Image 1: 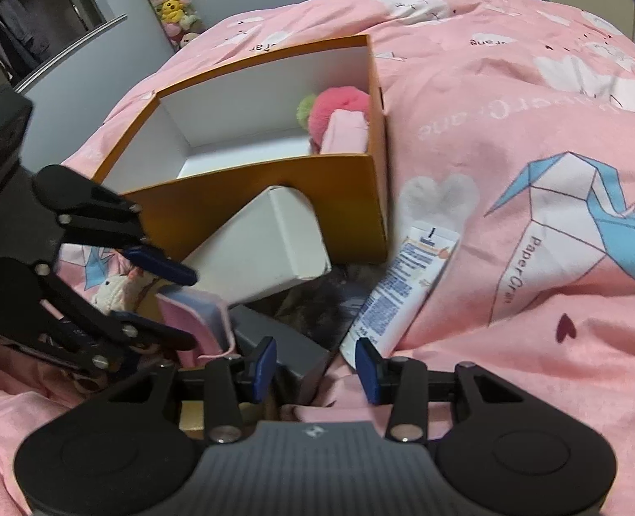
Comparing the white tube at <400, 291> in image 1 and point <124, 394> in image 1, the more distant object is the white tube at <400, 291> in image 1.
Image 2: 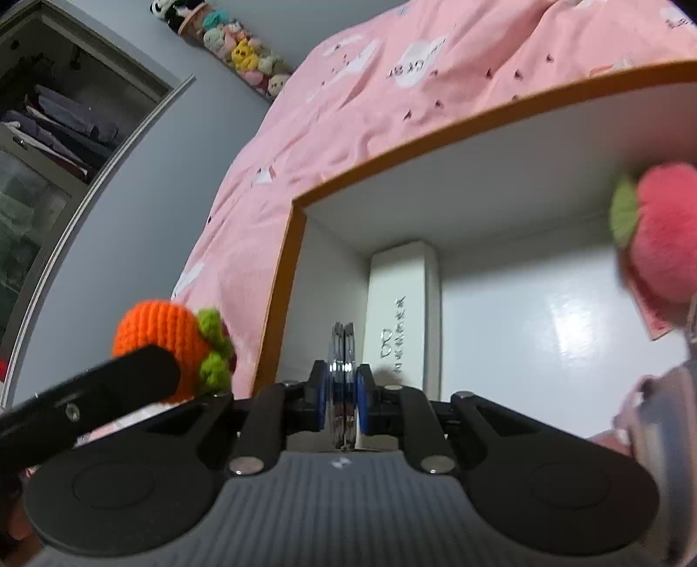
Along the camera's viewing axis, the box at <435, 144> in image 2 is 16.5 cm out.
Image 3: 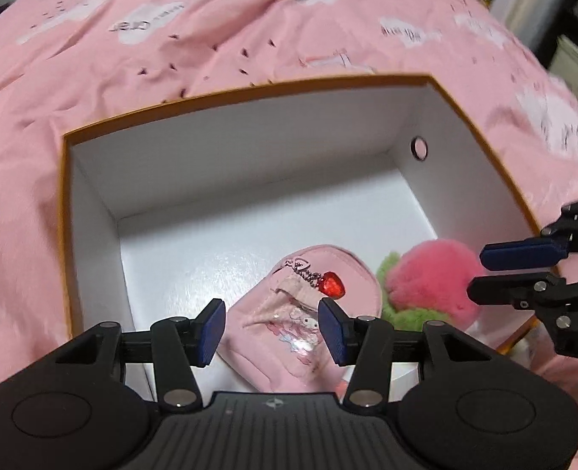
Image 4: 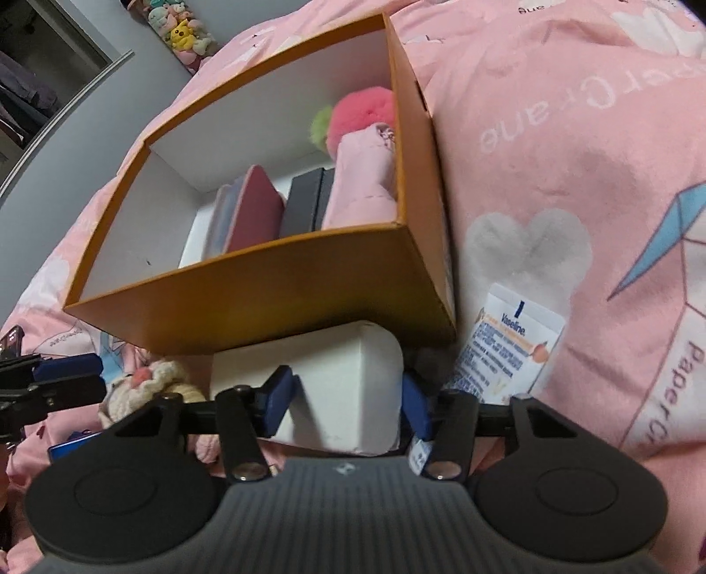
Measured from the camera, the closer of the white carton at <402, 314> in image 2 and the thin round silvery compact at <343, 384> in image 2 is the thin round silvery compact.
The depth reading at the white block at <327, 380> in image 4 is 13.6 cm.
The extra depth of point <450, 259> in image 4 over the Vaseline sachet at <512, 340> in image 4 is 5.3 cm.
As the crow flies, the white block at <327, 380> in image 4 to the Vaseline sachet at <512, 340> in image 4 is 8.3 cm.
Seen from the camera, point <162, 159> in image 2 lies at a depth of 135.1 cm.
